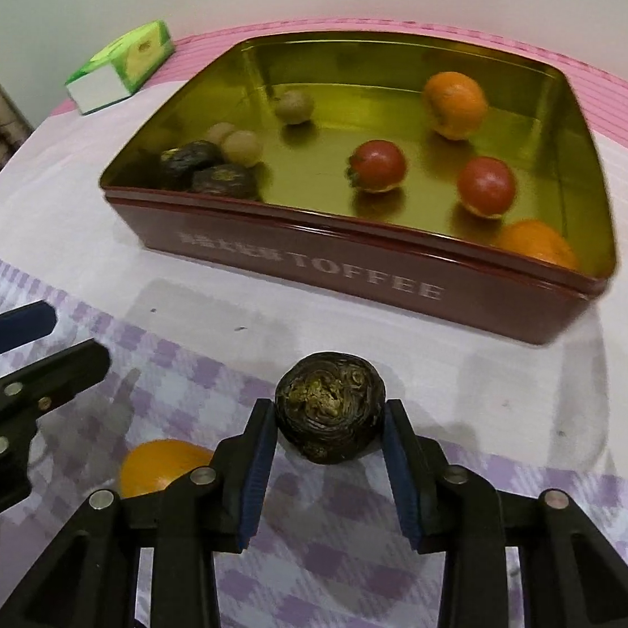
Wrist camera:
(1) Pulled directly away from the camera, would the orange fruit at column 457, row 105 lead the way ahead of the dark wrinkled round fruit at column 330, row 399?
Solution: yes
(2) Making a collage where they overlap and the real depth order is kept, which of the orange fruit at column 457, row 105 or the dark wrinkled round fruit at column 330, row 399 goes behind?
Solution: the orange fruit
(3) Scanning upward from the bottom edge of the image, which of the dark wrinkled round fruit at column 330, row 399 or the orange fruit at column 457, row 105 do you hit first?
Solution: the dark wrinkled round fruit
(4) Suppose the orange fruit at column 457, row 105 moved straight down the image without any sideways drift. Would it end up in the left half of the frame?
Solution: no
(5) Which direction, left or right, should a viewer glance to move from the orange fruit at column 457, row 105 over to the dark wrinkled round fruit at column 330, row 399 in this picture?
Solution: left
